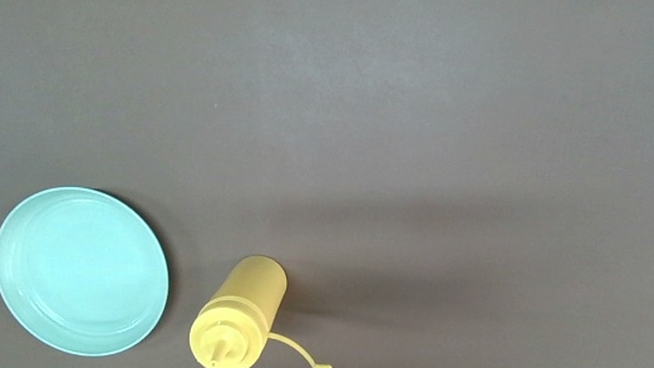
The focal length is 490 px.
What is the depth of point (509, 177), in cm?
52.7
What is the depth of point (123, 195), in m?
0.55
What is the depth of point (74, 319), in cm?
57.8
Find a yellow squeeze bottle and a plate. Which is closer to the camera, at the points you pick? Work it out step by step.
Yellow squeeze bottle: pixel (229, 335), depth ≈ 39.8 cm
Plate: pixel (80, 270), depth ≈ 56.4 cm
Depths: 39.8 < 56.4
Closer: yellow squeeze bottle
